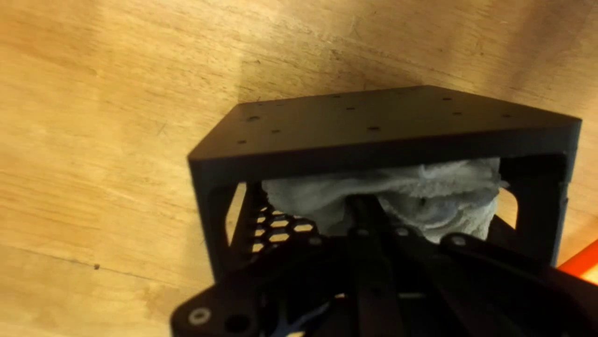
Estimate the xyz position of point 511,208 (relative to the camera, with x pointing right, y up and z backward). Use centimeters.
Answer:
(16.8, -3.0, -27.3)

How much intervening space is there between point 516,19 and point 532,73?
0.039 meters

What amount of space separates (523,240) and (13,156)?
322 millimetres

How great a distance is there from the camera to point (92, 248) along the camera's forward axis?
27.3 centimetres

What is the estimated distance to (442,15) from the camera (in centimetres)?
22.5

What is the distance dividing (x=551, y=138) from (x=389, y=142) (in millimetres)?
54

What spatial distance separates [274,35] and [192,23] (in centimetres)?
5.3

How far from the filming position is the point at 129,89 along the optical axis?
233 mm

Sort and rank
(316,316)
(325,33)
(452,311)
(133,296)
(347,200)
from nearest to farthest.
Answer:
(452,311)
(316,316)
(347,200)
(325,33)
(133,296)

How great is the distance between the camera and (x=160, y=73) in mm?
231

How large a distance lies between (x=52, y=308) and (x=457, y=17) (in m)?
0.386

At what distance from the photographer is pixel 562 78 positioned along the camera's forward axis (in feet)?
0.791

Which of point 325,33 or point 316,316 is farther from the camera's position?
point 325,33

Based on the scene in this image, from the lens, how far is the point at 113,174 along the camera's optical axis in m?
0.253

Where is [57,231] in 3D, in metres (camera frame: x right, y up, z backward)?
(-0.189, -0.048, -0.267)

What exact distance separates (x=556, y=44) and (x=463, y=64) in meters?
0.064

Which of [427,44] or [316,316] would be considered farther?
[427,44]

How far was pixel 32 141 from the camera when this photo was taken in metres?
0.243

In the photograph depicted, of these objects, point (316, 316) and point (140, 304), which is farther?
point (140, 304)

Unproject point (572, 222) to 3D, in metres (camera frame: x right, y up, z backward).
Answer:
(0.221, -0.042, -0.279)

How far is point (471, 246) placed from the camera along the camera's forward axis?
11.6 centimetres

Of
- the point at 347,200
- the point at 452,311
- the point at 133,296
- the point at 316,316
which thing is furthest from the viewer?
the point at 133,296

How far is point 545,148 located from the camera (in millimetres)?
117
